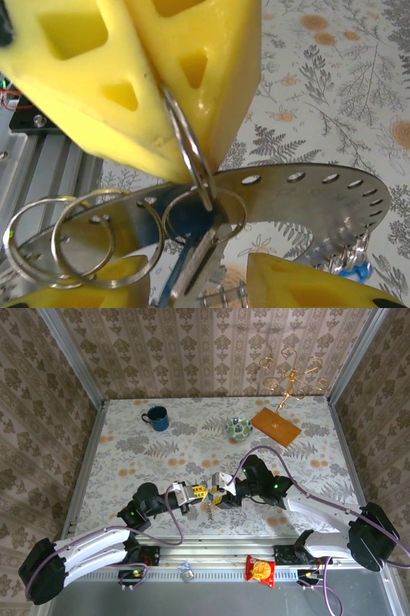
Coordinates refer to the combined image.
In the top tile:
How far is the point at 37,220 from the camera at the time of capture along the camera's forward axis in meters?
0.263

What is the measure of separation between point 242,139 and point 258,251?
117 mm

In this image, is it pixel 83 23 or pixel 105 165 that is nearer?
pixel 83 23

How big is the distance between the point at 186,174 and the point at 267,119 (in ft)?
0.958

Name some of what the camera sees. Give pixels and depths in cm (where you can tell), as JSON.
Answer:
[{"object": "silvery blade", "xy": [194, 265], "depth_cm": 9.2}, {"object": "flat grey perforated metal keyring", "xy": [316, 197]}]

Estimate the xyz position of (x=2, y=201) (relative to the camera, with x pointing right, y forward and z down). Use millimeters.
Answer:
(-189, 272, 44)

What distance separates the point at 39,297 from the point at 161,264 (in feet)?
0.611

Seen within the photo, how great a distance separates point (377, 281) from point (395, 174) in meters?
0.109

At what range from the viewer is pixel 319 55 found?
15.57 inches

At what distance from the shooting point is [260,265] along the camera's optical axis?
0.080m

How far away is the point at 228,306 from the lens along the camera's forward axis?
226mm

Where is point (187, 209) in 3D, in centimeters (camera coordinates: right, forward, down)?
(-0.5, 8.6, 1.6)

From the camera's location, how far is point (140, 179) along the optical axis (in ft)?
0.942

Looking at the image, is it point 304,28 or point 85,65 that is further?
point 304,28

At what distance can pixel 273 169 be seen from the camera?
87 mm

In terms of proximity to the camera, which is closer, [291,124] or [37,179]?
[37,179]

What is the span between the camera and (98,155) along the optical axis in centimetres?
6.1

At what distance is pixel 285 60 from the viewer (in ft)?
1.281
